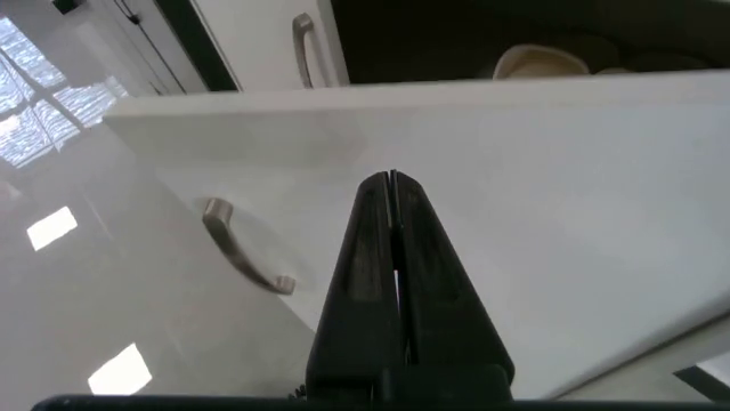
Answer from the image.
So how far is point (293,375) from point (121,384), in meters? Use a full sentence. Measured in 3D, the distance from point (293,375) to point (121,384) is 0.494 m.
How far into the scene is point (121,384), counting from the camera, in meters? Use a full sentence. The estimated depth of point (121,384) from the camera is 0.990 m.
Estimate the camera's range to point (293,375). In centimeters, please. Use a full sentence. Relative to the camera, point (293,375) sits at a depth of 89.9 cm.
